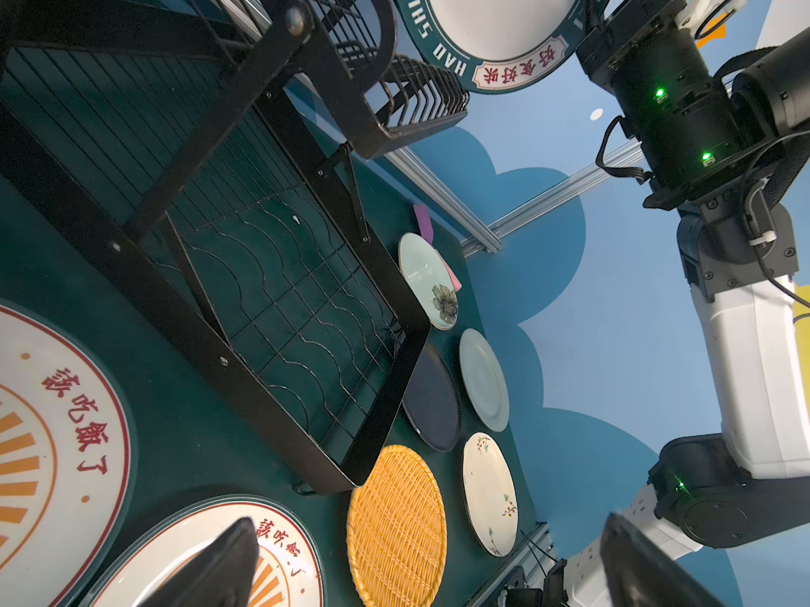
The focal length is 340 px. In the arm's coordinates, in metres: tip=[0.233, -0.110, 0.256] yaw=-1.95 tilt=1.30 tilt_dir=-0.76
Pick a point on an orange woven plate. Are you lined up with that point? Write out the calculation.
Orange woven plate: pixel (397, 515)
Spot straight below the gripper: (114, 579)
Error right in the picture ≈ 0.263 m
Error up in the picture ≈ 0.074 m
Picture right, in the arm's axes = (cos(yaw), sin(yaw)) = (cos(-1.95), sin(-1.95)) = (-0.370, -0.929)
Picture up, in the arm's axes = (-sin(yaw), cos(yaw)) = (0.929, -0.370)
Move = error right × picture right + error up × picture up = 0.263 × (-0.370, -0.929) + 0.074 × (0.929, -0.370) = (-0.029, -0.272) m
Target = tip + move = (0.233, -0.110) + (-0.029, -0.272) = (0.204, -0.382) m
Distance to move = √((-0.029)² + (-0.272)²) = 0.274 m
Lined up (within 0.02 m)? 0.274 ≥ 0.02, so no
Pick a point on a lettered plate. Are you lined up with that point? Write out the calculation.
Lettered plate: pixel (39, 426)
Spot straight below the gripper: (114, 579)
Error right in the picture ≈ -0.068 m
Error up in the picture ≈ 0.072 m
Picture right, in the arm's axes = (cos(yaw), sin(yaw)) = (cos(-1.95), sin(-1.95)) = (-0.370, -0.929)
Picture up, in the arm's axes = (-sin(yaw), cos(yaw)) = (0.929, -0.370)
Move = error right × picture right + error up × picture up = -0.068 × (-0.370, -0.929) + 0.072 × (0.929, -0.370) = (0.092, 0.037) m
Target = tip + move = (0.233, -0.110) + (0.092, 0.037) = (0.325, -0.073) m
Distance to move = √(0.092² + 0.037²) = 0.099 m
Lined up (within 0.02 m)? 0.099 ≥ 0.02, so no
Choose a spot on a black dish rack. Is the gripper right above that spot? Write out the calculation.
Black dish rack: pixel (120, 104)
Spot straight below the gripper: (114, 579)
Error right in the picture ≈ -0.143 m
Error up in the picture ≈ 0.322 m
Picture right, in the arm's axes = (cos(yaw), sin(yaw)) = (cos(-1.95), sin(-1.95)) = (-0.370, -0.929)
Picture up, in the arm's axes = (-sin(yaw), cos(yaw)) = (0.929, -0.370)
Move = error right × picture right + error up × picture up = -0.143 × (-0.370, -0.929) + 0.322 × (0.929, -0.370) = (0.352, 0.014) m
Target = tip + move = (0.233, -0.110) + (0.352, 0.014) = (0.585, -0.096) m
Distance to move = √(0.352² + 0.014²) = 0.352 m
Lined up (within 0.02 m)? 0.352 ≥ 0.02, so no
